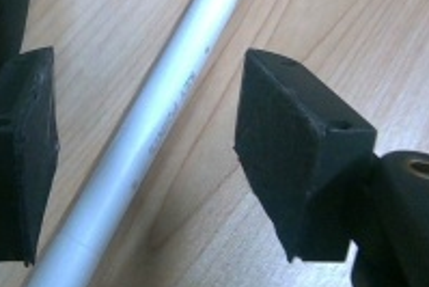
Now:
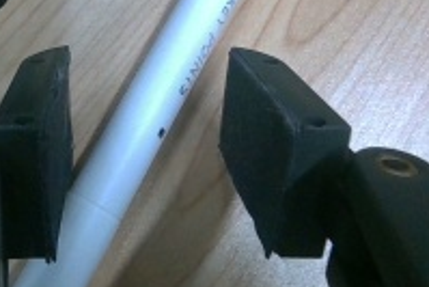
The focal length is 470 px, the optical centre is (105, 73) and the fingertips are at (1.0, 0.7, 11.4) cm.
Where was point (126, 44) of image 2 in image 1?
[108, 111]
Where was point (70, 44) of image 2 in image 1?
[62, 111]
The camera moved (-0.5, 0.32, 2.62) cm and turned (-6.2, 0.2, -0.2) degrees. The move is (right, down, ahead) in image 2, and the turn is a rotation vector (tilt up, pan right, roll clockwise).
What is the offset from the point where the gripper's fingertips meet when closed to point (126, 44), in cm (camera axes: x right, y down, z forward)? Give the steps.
Same point in image 1: (108, 111)
Lens distortion: small
Without the rotation = (108, 111) rotated by (6.2, -0.2, 0.2) degrees = (106, 60)
Shift in x = 106 − 126 = -20 px
Pixels from centre = 106 − 105 = 1 px
Depth = (focal length × move right − pixels from centre × move ahead) ÷ shift = (470 × (-0.5) − 1 × 2.62) ÷ (-20) = (-235 − 2.62) ÷ (-20) = -237.62 ÷ (-20) = 11.9 cm
Right of the camera = (x − centre x) × depth ÷ focal length = (126 − 105) × 11.9 ÷ 470 = 0.5 cm
Down from the camera = (y − centre y) × depth ÷ focal length = (44 − 73) × 11.9 ÷ 470 = -0.7 cm
Offset = (right, down, depth) − fingertips = (0.5, -0.7, 11.9) − (1.0, 0.7, 11.4) = (-0.5, -1.4, 0.5) cm
Between the fingers? maybe
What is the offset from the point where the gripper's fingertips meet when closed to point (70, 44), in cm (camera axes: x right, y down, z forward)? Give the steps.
Same point in image 1: (62, 111)
Lens distortion: small
Without the rotation = (62, 111) rotated by (6.2, -0.2, 0.2) degrees = (60, 60)
Shift in y = 60 − 44 = 16 px
Pixels from centre = 60 − 73 = -13 px
Depth = (focal length × move down − pixels from centre × move ahead) ÷ shift = (470 × 0.32 − (-13) × 2.62) ÷ 16 = (150.4 − (-34.06)) ÷ 16 = 184.46 ÷ 16 = 11.5 cm
Right of the camera = (x − centre x) × depth ÷ focal length = (70 − 105) × 11.5 ÷ 470 = -0.9 cm
Down from the camera = (y − centre y) × depth ÷ focal length = (44 − 73) × 11.5 ÷ 470 = -0.7 cm
Offset = (right, down, depth) − fingertips = (-0.9, -0.7, 11.5) − (1.0, 0.7, 11.4) = (-1.9, -1.4, 0.1) cm
Between the fingers? maybe
